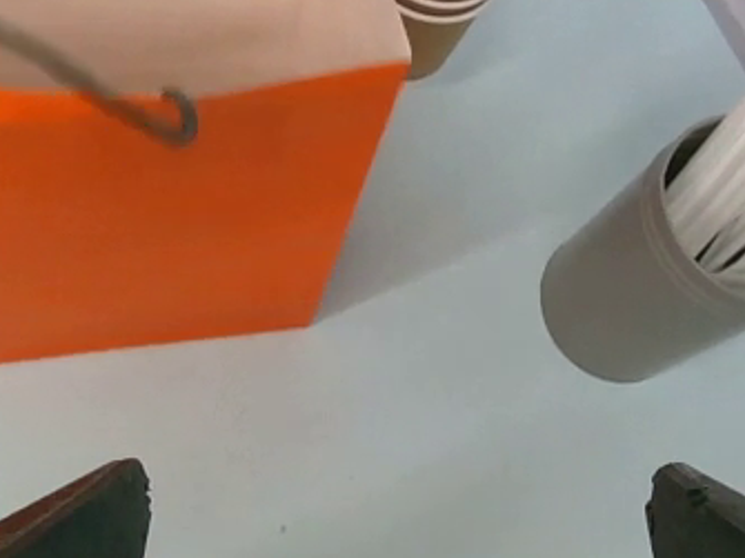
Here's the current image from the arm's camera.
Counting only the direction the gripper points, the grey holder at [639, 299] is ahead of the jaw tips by 0.243 m.
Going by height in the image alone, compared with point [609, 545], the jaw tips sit higher.
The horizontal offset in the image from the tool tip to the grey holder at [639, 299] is 0.126 m to the right.
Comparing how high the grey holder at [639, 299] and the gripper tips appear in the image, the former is higher.
